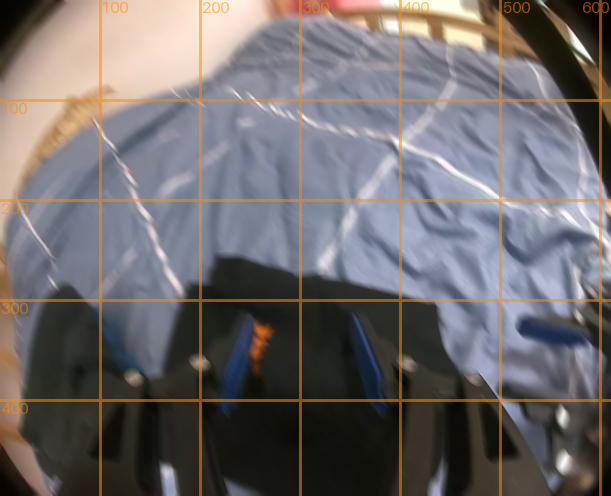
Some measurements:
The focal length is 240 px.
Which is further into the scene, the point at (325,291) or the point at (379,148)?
The point at (379,148).
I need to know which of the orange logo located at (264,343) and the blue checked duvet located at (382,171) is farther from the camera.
The blue checked duvet.
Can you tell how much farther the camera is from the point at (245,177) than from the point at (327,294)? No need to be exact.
0.14 metres.
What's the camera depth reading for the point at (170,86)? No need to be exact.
0.70 metres.
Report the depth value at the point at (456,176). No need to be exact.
0.22 metres.
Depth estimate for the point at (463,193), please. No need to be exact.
0.20 metres.
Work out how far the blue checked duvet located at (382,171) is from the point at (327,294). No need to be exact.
0.17 metres.
